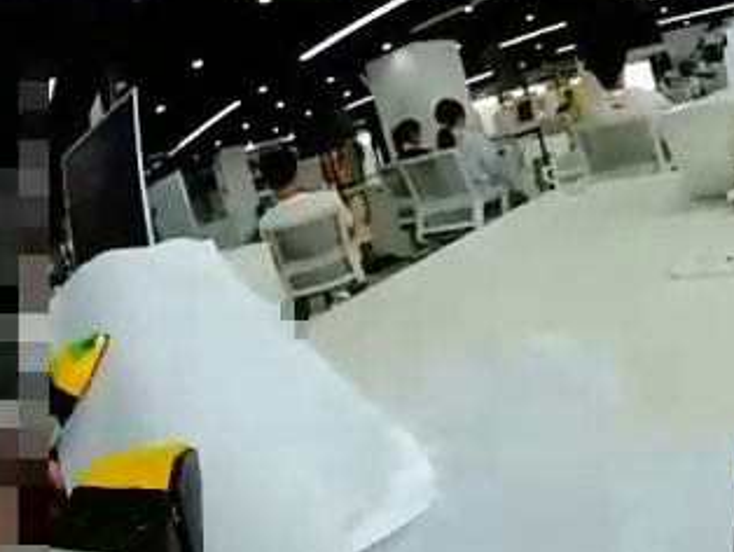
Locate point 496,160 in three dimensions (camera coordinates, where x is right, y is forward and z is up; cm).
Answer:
(85.9, 315.5, 77.6)

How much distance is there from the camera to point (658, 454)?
20.5 centimetres

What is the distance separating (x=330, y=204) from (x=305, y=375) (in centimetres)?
239.8

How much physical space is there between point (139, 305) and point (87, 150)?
566 millimetres

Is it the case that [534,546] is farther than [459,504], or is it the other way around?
[459,504]

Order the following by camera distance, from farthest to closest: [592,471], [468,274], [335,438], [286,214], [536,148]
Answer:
[536,148], [286,214], [468,274], [335,438], [592,471]

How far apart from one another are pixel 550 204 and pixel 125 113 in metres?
0.80

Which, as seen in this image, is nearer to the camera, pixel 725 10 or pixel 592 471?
pixel 592 471

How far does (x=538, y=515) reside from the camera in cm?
20.3

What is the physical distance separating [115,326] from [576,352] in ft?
1.08

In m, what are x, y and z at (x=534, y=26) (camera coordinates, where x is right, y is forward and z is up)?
(1.729, 4.625, 2.706)

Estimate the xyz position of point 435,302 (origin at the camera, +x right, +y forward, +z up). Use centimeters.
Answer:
(8.0, 57.6, -3.2)

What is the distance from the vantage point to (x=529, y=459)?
24.6cm

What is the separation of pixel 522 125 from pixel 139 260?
3.45 m

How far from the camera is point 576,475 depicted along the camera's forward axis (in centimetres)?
21.8

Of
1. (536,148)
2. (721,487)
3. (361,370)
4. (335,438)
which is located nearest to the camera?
(721,487)

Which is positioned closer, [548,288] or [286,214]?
[548,288]

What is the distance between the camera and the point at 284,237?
2620mm

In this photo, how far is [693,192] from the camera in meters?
0.62

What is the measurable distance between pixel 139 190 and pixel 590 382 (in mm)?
597

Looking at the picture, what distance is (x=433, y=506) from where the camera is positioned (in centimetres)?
23.8

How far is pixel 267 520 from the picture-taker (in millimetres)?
215

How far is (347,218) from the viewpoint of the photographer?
2757mm
